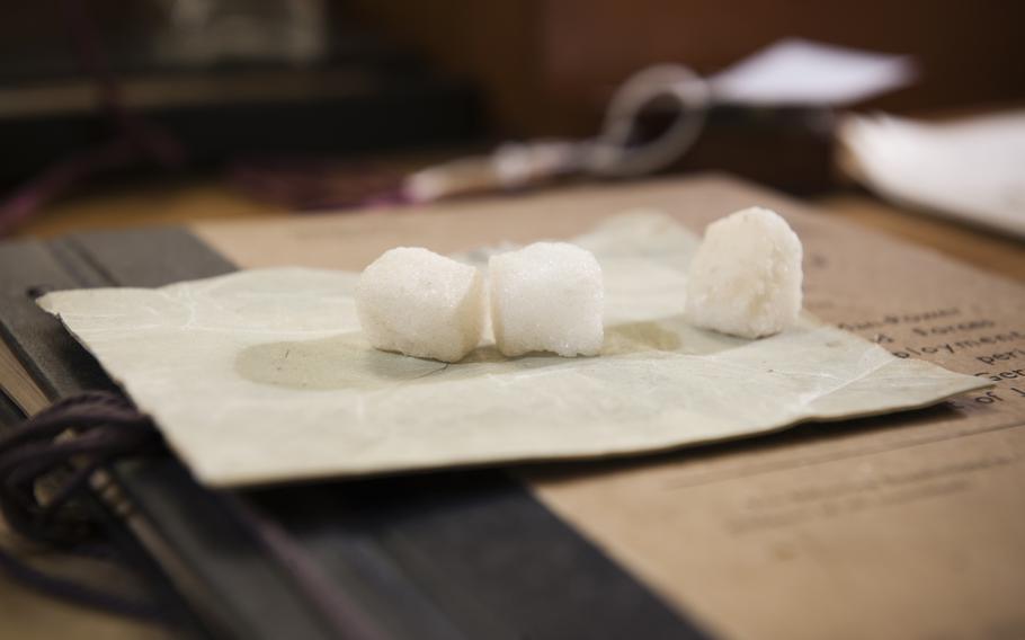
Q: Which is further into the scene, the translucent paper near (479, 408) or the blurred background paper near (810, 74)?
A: Of the pair the translucent paper near (479, 408) and the blurred background paper near (810, 74), the one farther out is the blurred background paper.
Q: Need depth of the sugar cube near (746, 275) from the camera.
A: From the lens, the sugar cube near (746, 275) is about 0.230m away.
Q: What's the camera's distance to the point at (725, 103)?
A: Seen from the camera, the point at (725, 103) lies at a depth of 0.391m.
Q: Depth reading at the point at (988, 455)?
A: Along the camera's viewing axis, the point at (988, 455) is 0.201m out.
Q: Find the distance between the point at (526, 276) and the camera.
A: The point at (526, 276) has a depth from the camera of 0.218m.
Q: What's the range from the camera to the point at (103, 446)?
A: The distance between the lens and the point at (103, 446) is 0.193m.
